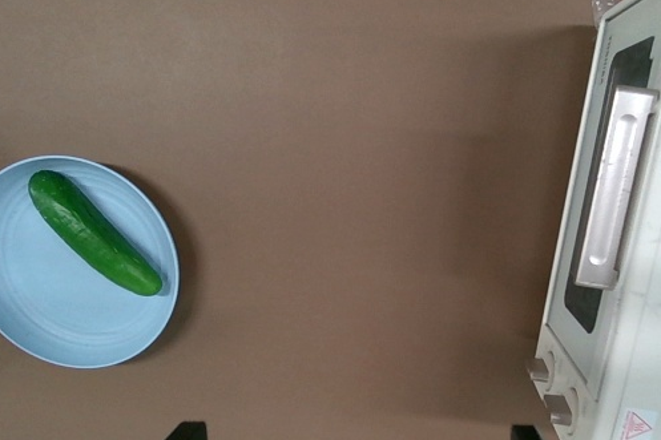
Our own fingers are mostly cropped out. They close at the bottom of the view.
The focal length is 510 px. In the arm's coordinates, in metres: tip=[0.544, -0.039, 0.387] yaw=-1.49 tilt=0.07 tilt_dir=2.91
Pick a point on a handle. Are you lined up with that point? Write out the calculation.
Handle: at (632, 105)
Spot straight below the gripper: (400, 229)
Gap right in the image ≈ 0.154 m
Gap up in the image ≈ 0.107 m
Image right, in the arm's axes = (cos(yaw), sin(yaw)) = (cos(-1.49), sin(-1.49)) = (0.081, -0.997)
Image up, in the arm's axes = (-sin(yaw), cos(yaw)) = (0.997, 0.081)
Move = gap right × image right + gap up × image up = 0.154 × (0.081, -0.997) + 0.107 × (0.997, 0.081) = (0.119, -0.145) m
New position = tip + move = (0.544, -0.039) + (0.119, -0.145) = (0.663, -0.184) m
Length of the move = √(0.119² + (-0.145)²) = 0.188 m
Lined up (within 0.02 m)? 0.188 ≥ 0.02, so no
